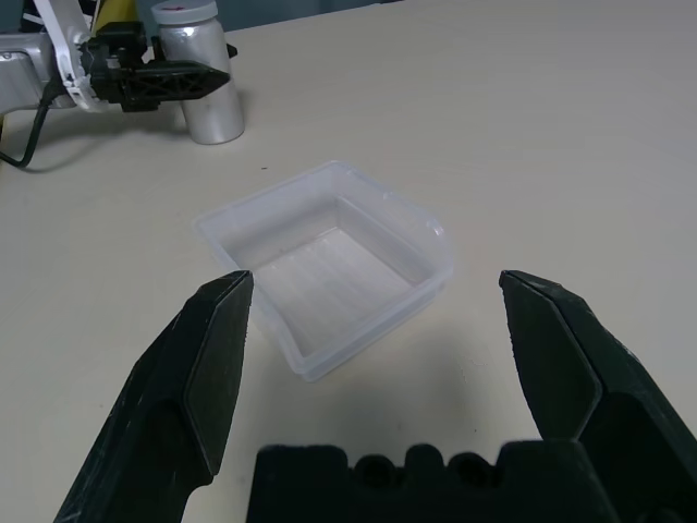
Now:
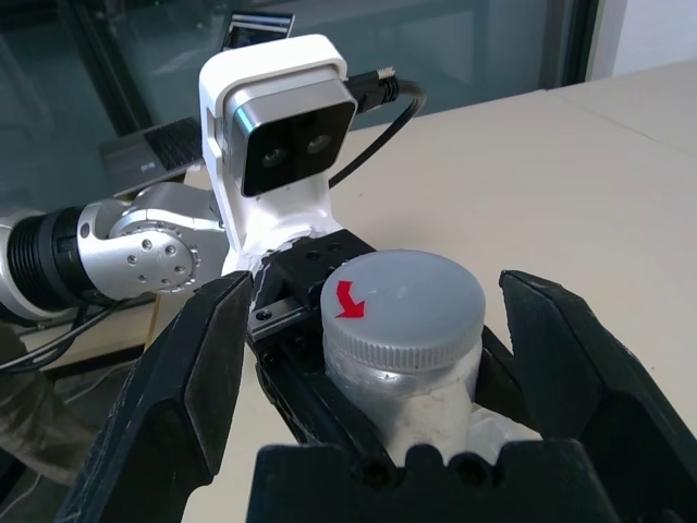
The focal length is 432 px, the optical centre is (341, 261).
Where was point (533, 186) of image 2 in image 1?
[364, 58]
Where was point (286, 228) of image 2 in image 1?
out of view
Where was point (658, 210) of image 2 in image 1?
[460, 63]
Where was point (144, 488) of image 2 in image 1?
on the gripper
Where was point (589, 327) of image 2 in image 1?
on the gripper
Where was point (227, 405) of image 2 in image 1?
on the gripper
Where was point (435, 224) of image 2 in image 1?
[281, 89]
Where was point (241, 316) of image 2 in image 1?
on the gripper
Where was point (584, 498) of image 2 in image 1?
on the gripper
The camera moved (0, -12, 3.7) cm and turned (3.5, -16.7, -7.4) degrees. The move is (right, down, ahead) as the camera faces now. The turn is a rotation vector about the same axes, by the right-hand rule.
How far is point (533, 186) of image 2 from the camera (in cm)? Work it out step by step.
In image 1: (364, 58)
Lens distortion: small
Corrected for the turn = (364, 58) rotated by (-3.5, 16.7, 7.4) degrees = (520, 90)
Parallax in y = 90 − 186 = -96 px
Pixels from centre = 90 − 261 = -171 px
Depth = (focal length × move down − pixels from centre × move ahead) ÷ parallax = (432 × (-12) − (-171) × 3.7) ÷ (-96) = (-5184 − (-632.7)) ÷ (-96) = -4551.3 ÷ (-96) = 47.4 cm
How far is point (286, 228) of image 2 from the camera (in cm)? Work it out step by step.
In image 1: out of view, so can't triangulate
Depth ≈ 18.3 cm
